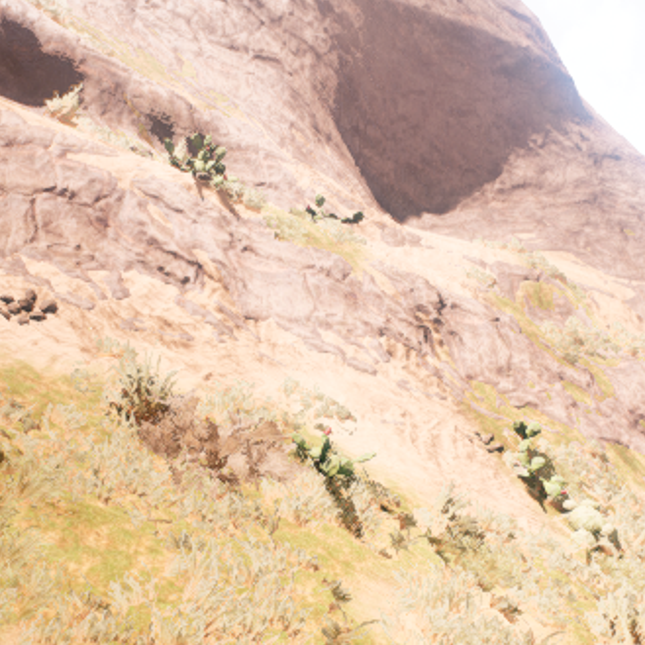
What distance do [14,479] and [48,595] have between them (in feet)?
3.25

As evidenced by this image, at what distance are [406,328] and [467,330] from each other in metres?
1.02

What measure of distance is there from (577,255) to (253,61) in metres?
8.34

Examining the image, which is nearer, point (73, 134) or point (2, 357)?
point (2, 357)

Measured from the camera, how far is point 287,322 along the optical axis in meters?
6.86

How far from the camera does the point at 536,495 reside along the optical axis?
6189 mm

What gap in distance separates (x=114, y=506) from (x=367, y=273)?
5.45m

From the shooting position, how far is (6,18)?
890cm

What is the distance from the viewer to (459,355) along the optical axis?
316 inches

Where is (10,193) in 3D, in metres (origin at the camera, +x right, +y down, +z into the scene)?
(-3.06, -1.24, 6.25)

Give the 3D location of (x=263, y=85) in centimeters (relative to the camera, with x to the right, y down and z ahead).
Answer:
(-116, -459, 1278)

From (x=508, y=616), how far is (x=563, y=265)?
11493 mm

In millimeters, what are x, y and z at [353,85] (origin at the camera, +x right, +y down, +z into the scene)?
(715, -5412, 15124)

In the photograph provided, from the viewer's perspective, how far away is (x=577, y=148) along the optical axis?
18134 mm

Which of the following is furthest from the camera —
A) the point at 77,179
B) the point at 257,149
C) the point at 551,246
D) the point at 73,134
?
the point at 551,246

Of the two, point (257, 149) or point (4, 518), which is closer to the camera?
point (4, 518)

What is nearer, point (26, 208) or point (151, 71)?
point (26, 208)

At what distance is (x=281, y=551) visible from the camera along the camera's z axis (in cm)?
351

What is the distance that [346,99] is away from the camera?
14758 millimetres

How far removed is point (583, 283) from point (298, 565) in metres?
11.1

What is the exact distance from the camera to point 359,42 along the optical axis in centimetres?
1574

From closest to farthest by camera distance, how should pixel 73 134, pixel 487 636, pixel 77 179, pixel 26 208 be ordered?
pixel 487 636
pixel 26 208
pixel 77 179
pixel 73 134

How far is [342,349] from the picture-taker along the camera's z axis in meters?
6.95
